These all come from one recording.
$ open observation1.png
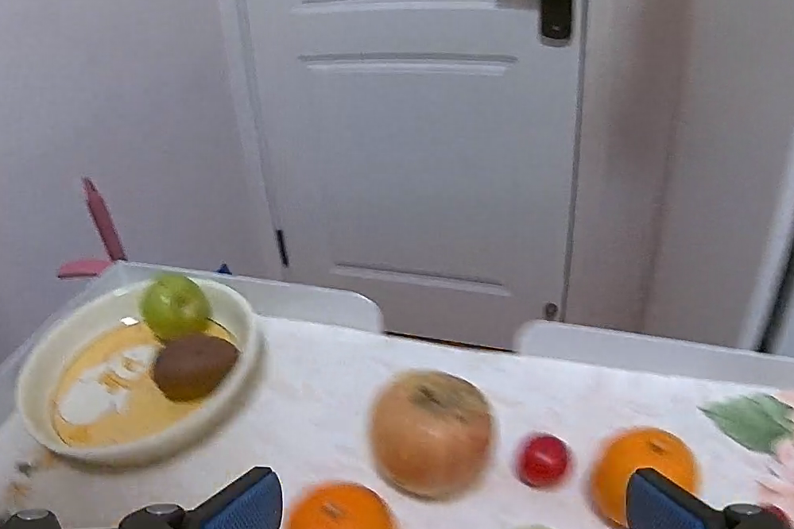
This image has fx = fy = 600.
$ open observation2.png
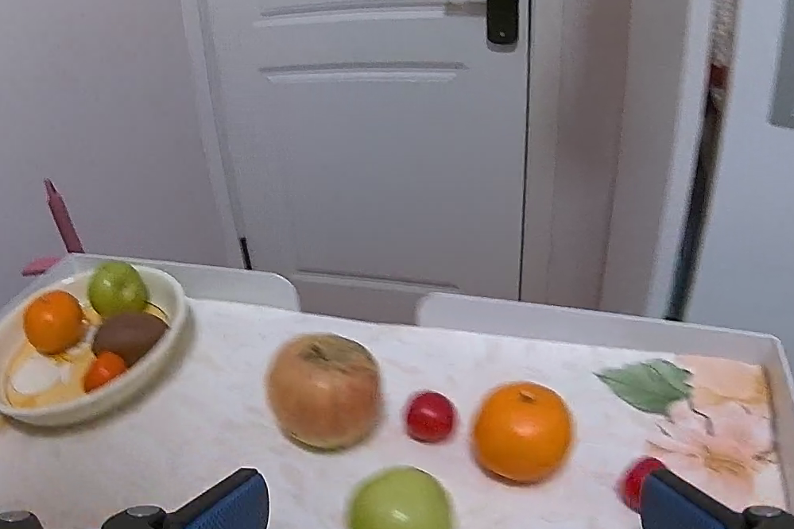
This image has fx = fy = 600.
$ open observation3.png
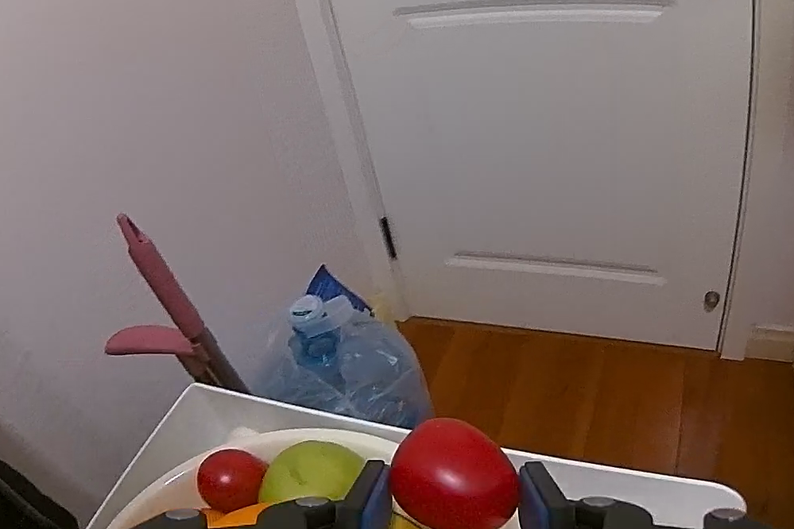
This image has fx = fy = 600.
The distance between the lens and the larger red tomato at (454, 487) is thirteen centimetres.
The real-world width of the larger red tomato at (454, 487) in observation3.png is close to three centimetres.
